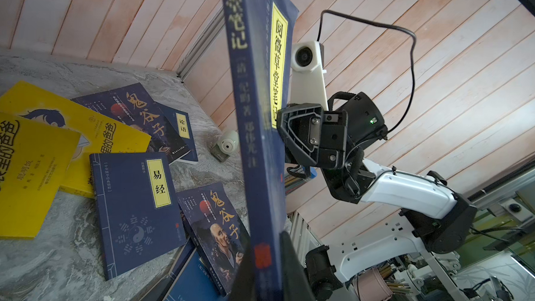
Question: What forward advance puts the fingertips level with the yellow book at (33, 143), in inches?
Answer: 7.0 in

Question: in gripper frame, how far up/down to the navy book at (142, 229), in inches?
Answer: 8.2 in down

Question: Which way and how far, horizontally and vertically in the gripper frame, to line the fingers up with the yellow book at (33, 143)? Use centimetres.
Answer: 32.9 cm left; 5.6 cm down

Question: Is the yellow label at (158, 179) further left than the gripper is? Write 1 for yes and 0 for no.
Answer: 1

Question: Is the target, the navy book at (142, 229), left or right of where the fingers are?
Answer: left

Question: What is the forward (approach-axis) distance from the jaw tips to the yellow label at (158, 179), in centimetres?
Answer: 25.3 cm

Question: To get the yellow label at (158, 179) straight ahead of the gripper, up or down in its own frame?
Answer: down

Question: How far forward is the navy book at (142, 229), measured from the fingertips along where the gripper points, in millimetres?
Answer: 167 mm

